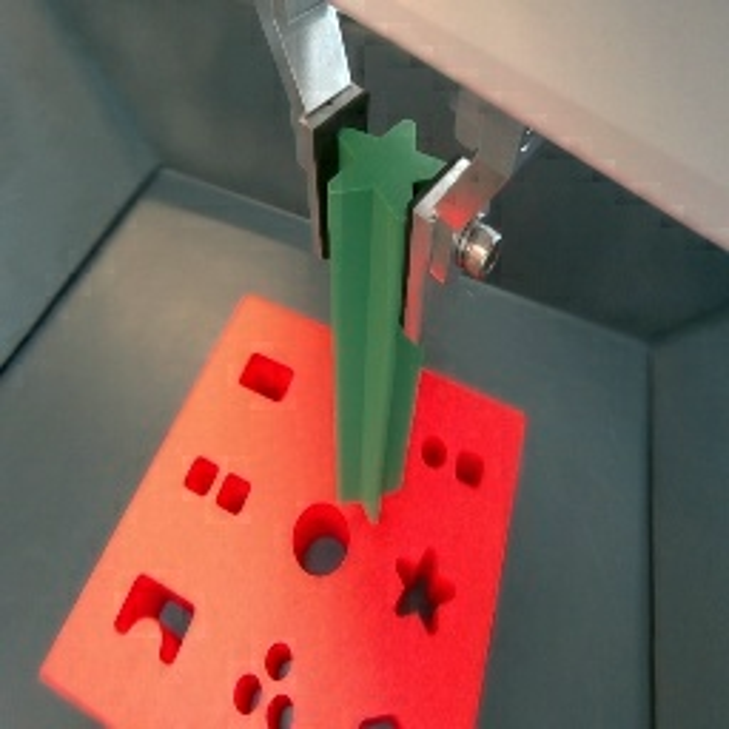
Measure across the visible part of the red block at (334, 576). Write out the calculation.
Physical size ~ 22.8 cm
Edge pixels: (137, 491), (487, 643)
Size in pixels = sqrt((487 - 137)**2 + (643 - 491)**2) = 382 px
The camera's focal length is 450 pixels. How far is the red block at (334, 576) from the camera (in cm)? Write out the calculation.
Distance = focal length * physical size / size in pixels = 450 * 22.8 / 382 = 26.9 cm
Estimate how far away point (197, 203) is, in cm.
48.5
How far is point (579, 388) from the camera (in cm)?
38.7
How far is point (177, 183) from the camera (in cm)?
49.9
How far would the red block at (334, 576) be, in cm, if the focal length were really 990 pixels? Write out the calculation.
Distance = focal length * physical size / size in pixels = 990 * 22.8 / 382 = 59.1 cm
